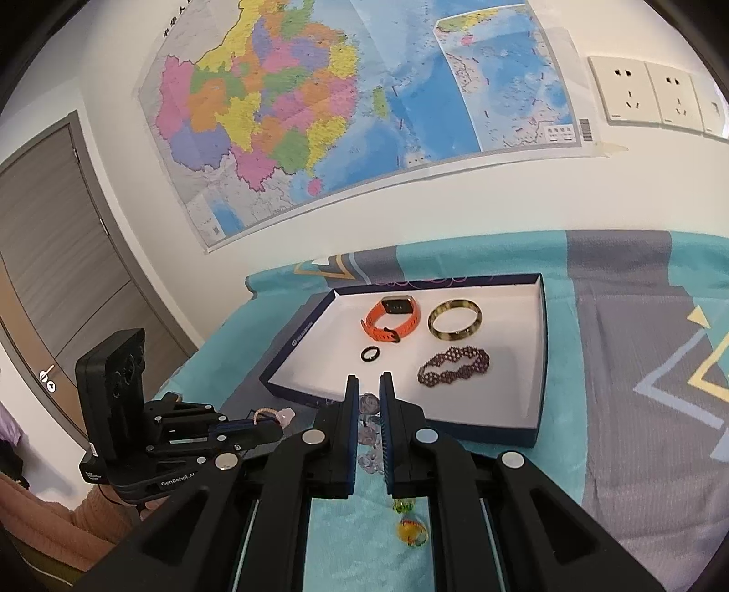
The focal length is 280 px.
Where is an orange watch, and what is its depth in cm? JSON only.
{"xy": [396, 305], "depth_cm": 35.1}
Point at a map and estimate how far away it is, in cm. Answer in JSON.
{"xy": [274, 107], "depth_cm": 35.7}
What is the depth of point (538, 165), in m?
0.26
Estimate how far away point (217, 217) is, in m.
0.62
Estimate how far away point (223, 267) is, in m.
0.76
